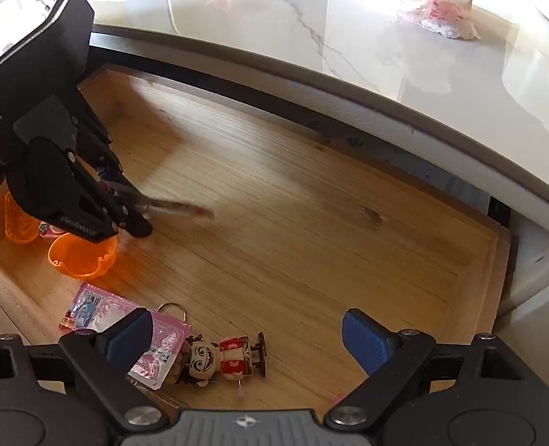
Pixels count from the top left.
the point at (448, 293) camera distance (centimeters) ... 26.7
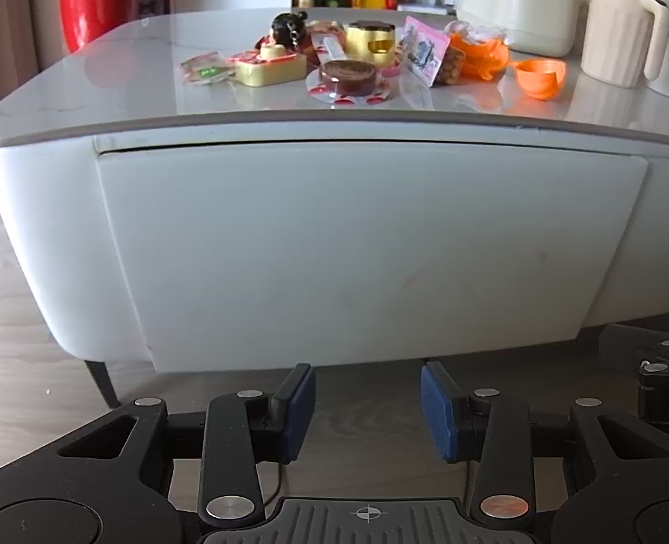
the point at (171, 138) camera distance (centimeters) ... 29.7
